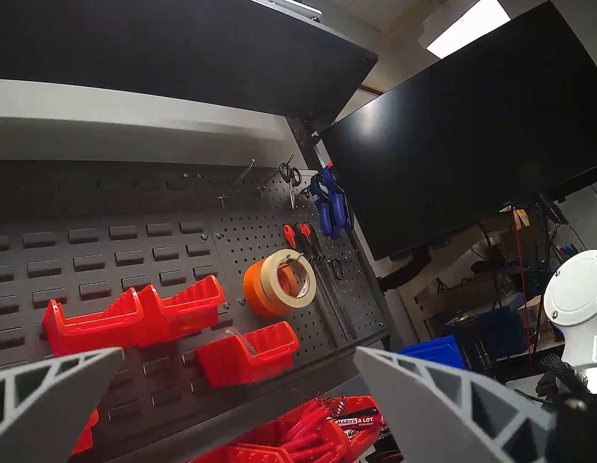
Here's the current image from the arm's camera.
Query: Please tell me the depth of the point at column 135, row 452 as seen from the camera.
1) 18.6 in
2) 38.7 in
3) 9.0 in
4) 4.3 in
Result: 1)
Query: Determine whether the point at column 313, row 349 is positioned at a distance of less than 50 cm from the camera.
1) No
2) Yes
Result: 1)
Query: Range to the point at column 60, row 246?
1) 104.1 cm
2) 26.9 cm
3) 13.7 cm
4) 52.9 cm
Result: 4)
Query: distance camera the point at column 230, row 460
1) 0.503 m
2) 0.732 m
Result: 1)
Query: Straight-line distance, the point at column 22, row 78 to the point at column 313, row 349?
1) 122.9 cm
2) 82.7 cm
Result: 2)
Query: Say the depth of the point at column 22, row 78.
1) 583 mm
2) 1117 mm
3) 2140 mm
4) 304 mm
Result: 1)
